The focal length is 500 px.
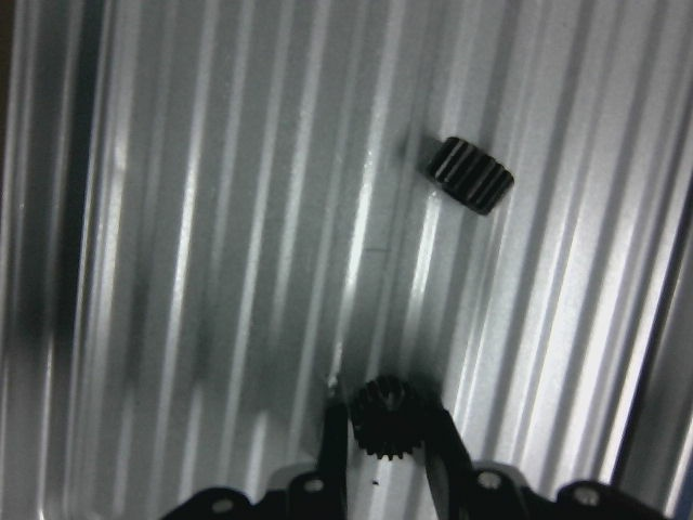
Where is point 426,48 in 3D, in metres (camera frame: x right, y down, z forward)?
(0.021, -0.058, 0.139)

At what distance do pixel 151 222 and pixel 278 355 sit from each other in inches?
2.12

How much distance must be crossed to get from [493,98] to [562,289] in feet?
0.195

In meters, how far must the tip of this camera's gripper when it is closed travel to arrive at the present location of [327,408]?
0.023

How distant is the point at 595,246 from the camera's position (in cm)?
14.8

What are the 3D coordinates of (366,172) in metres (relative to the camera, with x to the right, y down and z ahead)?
(0.005, -0.025, 0.144)

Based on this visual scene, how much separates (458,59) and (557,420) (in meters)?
0.112

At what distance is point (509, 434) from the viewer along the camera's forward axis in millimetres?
157

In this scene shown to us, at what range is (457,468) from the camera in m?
0.122

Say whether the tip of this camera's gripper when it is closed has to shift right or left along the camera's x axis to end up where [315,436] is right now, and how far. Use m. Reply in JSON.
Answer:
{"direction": "left", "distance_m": 0.022}

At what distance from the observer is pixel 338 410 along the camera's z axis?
0.504 feet

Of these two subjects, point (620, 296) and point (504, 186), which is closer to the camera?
point (504, 186)

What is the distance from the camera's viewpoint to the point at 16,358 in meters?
0.149

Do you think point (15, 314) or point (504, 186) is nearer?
point (504, 186)

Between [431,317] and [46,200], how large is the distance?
11.6 centimetres

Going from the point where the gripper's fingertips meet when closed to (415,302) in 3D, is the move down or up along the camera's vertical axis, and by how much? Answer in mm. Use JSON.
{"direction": "up", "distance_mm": 45}

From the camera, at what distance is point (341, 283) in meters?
0.148

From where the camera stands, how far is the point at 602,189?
0.145m

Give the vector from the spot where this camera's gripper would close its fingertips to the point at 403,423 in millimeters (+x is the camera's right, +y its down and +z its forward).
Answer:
(4, -11, -15)

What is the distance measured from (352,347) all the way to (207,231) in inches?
2.15

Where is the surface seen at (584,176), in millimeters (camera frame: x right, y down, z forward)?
(68, -24, 145)

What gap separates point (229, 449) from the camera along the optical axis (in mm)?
156

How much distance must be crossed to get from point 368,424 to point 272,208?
6.8cm

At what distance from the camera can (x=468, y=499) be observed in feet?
0.351
